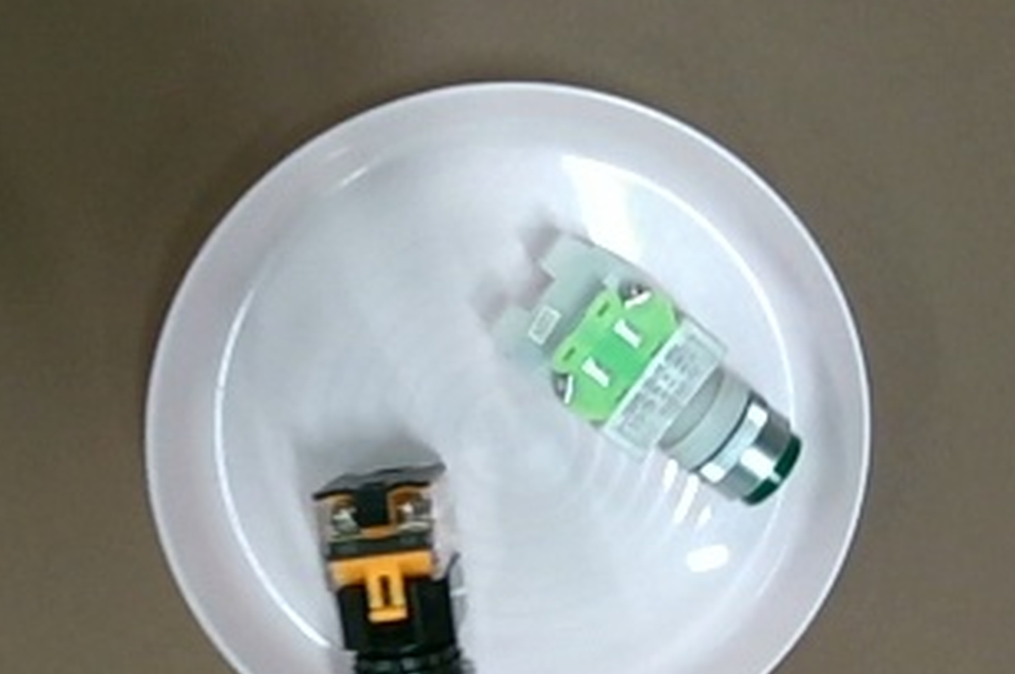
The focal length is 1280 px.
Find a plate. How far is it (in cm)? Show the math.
Location: (633, 602)
Opposite edges: (147, 432), (867, 432)
Apparent size = 867 − 147 = 720 px
Actual size ≈ 18.3 cm
Distance = focal length × actual size ÷ apparent size = 1280 × 18.3 ÷ 720 = 32.5 cm
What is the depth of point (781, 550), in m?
0.351
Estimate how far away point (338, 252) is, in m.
0.320
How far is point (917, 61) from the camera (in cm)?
33.2
